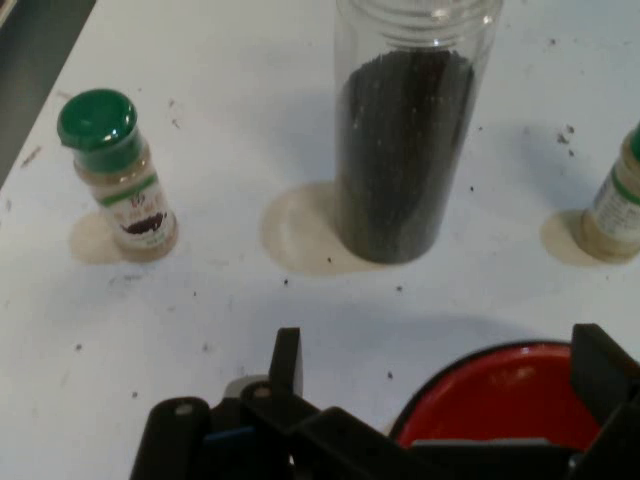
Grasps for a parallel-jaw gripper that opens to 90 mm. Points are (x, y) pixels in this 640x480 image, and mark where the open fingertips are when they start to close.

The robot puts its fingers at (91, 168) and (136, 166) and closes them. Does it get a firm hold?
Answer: No

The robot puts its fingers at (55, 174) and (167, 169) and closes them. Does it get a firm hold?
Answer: Yes

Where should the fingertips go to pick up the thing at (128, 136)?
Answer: [[56, 183], [170, 135]]

